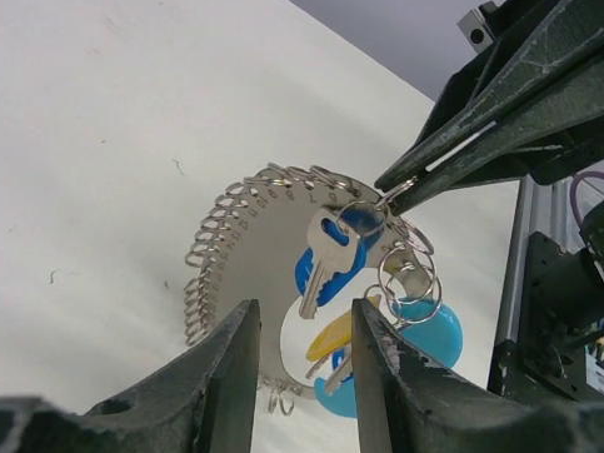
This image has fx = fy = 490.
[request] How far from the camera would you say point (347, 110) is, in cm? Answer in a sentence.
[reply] Looking through the camera, point (347, 110) is about 54.8 cm away.
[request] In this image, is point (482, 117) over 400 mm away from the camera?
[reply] No.
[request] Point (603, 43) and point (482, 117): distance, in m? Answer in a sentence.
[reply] The straight-line distance between point (603, 43) and point (482, 117) is 0.039 m.
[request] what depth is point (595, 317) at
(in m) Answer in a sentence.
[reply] The camera sees point (595, 317) at a depth of 0.435 m.
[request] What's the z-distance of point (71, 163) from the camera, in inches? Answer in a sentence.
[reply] In camera coordinates, point (71, 163) has a depth of 13.9 in.
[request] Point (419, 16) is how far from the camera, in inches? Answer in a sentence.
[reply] The distance between the lens and point (419, 16) is 26.0 in.
